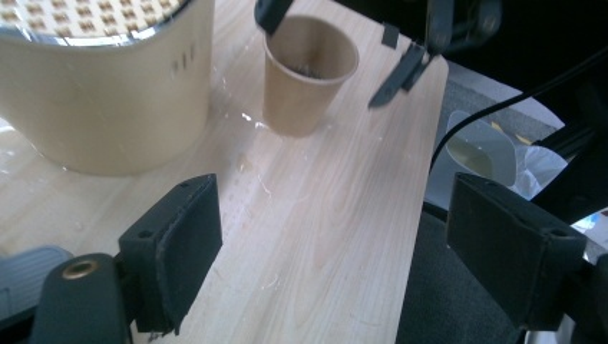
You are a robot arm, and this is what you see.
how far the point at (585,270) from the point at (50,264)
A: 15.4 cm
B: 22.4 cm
B
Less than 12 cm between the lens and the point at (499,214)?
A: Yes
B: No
A
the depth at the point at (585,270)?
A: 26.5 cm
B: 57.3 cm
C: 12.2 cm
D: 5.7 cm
D
